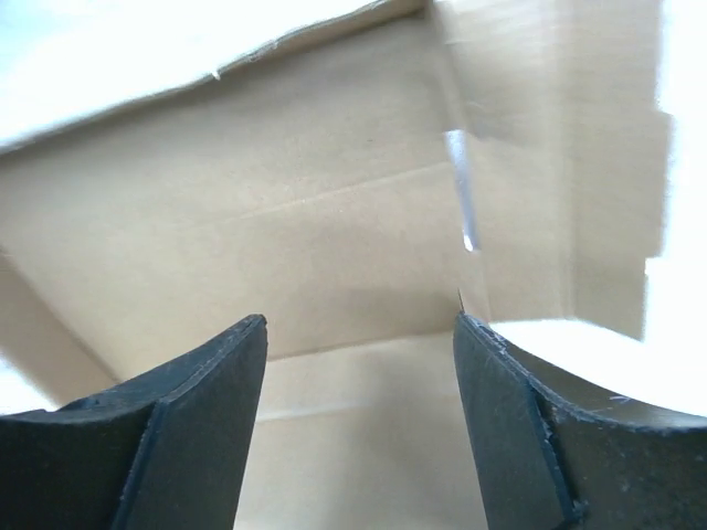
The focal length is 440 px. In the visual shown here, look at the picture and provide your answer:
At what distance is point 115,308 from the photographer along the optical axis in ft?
0.760

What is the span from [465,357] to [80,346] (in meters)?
0.217

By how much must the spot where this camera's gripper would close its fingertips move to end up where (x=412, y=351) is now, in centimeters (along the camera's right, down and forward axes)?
(2.4, 1.9, 5.0)

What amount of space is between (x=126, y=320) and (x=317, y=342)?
0.106 m

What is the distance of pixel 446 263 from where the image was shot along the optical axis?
0.197 meters

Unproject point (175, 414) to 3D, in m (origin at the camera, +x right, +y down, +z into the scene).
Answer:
(-0.033, 0.025, 0.076)

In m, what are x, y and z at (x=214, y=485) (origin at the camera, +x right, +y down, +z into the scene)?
(-0.033, 0.048, 0.097)

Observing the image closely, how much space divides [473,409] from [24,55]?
32.9 centimetres

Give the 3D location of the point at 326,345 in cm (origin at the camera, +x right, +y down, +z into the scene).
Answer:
(-1.8, 3.6, 21.4)

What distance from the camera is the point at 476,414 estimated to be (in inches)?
4.68

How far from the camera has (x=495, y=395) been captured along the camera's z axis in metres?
0.101

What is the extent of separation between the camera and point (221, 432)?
0.101 meters

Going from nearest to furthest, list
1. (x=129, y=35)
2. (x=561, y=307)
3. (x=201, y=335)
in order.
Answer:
(x=561, y=307), (x=201, y=335), (x=129, y=35)

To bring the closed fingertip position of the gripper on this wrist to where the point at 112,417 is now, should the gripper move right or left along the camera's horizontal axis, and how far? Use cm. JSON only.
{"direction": "left", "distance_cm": 3.4}

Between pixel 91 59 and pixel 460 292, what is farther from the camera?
pixel 91 59

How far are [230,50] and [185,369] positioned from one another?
0.202m

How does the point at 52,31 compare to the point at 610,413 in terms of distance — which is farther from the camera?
the point at 52,31

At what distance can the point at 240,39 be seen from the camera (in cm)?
23.3

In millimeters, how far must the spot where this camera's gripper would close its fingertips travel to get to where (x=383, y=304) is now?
57

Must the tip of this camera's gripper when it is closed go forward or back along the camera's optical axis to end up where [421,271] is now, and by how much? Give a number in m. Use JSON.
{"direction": "forward", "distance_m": 0.050}

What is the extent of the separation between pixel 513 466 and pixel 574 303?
118 mm

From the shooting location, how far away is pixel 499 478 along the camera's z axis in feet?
0.326

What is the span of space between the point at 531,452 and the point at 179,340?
195 mm

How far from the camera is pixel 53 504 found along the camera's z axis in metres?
0.052

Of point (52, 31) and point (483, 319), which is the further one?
point (52, 31)

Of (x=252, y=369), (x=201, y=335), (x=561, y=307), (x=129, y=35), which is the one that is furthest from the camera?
(x=129, y=35)

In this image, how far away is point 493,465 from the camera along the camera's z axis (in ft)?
0.342
